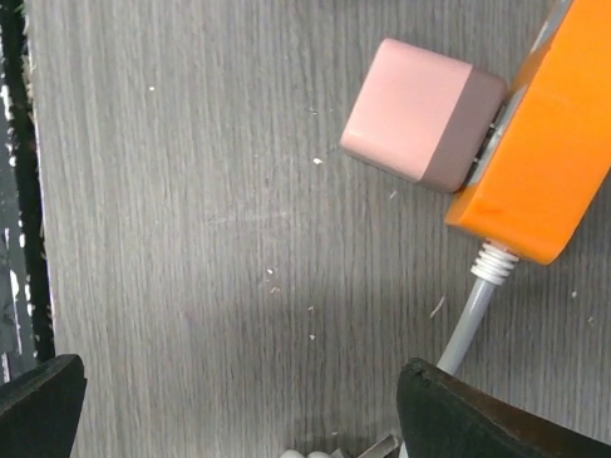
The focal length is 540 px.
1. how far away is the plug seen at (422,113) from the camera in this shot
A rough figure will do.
18 centimetres
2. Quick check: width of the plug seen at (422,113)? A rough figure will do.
4 centimetres
